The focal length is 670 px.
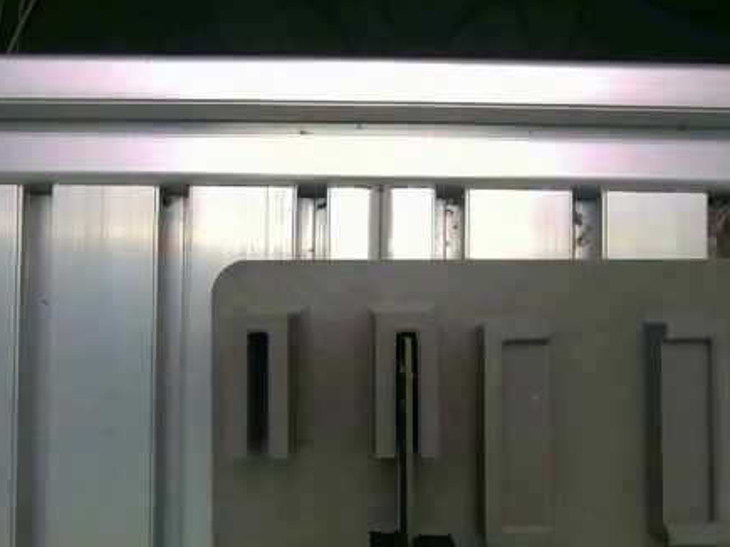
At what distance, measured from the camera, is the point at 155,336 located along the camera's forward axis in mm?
191

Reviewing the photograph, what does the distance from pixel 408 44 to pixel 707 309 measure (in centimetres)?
93.7

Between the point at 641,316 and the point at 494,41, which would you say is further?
the point at 494,41

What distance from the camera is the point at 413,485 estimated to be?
18.0 centimetres

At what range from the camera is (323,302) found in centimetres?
18.3

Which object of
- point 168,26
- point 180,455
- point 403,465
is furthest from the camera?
point 168,26

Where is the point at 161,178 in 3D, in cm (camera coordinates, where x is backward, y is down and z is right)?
(-19.4, -2.7, -5.9)

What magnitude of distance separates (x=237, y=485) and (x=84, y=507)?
1.83 inches

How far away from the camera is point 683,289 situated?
18.4cm

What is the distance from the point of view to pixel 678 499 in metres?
0.171

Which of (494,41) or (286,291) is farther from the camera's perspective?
(494,41)

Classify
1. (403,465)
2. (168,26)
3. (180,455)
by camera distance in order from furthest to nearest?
(168,26)
(180,455)
(403,465)

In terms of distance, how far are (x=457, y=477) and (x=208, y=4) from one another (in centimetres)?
102.6

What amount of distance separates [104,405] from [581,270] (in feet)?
0.459

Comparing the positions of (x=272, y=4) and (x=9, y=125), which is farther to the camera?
(x=272, y=4)

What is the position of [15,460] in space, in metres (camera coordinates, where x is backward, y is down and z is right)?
(-0.188, 0.054, -0.100)

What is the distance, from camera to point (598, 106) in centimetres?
19.5

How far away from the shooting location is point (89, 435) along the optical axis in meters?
0.188

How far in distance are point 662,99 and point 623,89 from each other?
1.2cm

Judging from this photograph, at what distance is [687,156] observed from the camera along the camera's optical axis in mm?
195

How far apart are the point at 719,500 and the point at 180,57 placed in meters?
0.191

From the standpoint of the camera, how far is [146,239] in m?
0.193

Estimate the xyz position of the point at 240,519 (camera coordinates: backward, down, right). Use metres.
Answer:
(-0.180, 0.068, -0.034)
